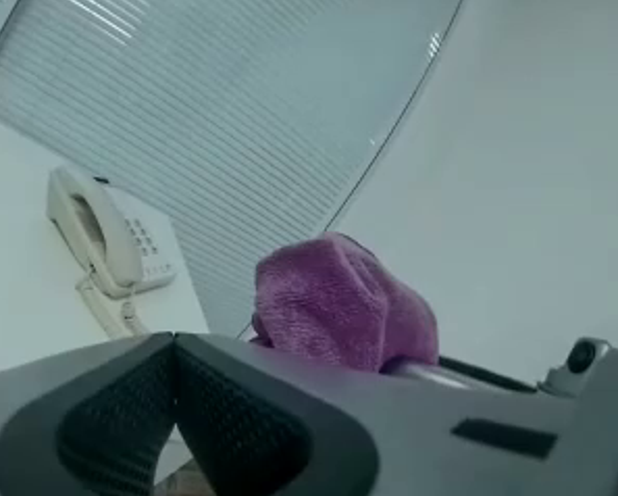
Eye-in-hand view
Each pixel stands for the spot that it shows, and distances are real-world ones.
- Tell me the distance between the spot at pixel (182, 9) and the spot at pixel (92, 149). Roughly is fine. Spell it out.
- Forty-two centimetres.
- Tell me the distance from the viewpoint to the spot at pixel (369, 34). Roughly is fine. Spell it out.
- Eighty-five centimetres.
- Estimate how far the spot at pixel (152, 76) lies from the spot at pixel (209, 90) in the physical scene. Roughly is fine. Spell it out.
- Fifteen centimetres.
